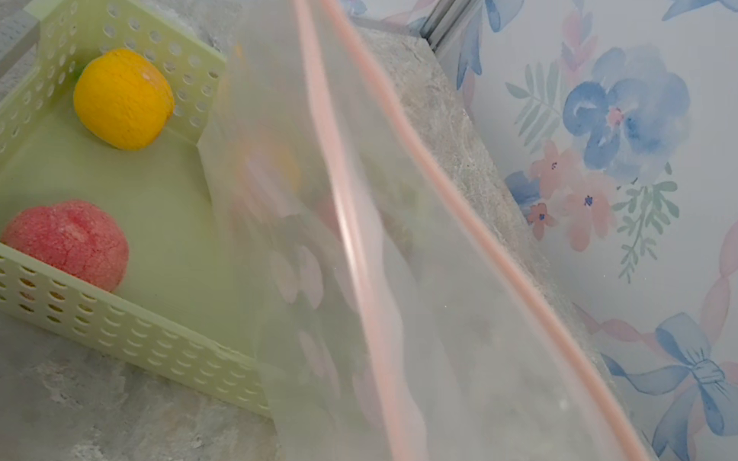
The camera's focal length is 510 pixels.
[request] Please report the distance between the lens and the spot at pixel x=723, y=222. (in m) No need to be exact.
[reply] Approximately 0.56 m.
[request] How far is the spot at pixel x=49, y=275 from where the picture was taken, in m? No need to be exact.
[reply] Depth: 0.25 m.
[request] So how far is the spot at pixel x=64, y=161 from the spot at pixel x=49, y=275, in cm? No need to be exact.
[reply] They're about 15 cm apart.
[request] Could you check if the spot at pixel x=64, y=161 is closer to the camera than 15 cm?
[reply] no
